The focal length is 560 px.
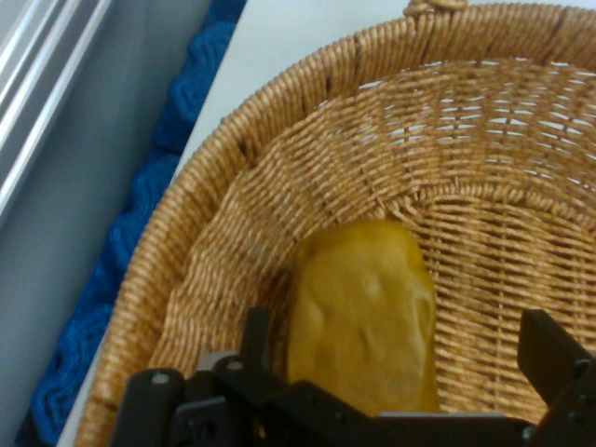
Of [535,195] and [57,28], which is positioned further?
[57,28]

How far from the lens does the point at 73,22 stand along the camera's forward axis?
1.478 ft

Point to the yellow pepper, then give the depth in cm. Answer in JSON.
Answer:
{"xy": [362, 318], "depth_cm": 19.6}

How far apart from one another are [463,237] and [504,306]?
3.5 cm

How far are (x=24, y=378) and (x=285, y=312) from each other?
17.14 inches

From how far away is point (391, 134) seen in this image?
0.251m

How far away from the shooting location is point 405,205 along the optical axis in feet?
0.858

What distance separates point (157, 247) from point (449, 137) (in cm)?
13.9

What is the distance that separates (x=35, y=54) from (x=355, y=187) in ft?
1.008

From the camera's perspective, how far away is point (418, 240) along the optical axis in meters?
0.256

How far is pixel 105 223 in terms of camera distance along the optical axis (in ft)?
2.128

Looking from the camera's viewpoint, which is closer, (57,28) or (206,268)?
(206,268)

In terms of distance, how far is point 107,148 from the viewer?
630 mm

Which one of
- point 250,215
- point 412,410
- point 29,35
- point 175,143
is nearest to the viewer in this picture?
point 412,410

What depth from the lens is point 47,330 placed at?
0.590 metres

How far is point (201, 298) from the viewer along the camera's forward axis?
22.2 centimetres

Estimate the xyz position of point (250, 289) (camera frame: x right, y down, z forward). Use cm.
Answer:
(-2.1, 2.9, 24.1)

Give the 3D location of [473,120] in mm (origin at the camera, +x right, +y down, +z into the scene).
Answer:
(77, -45, 251)
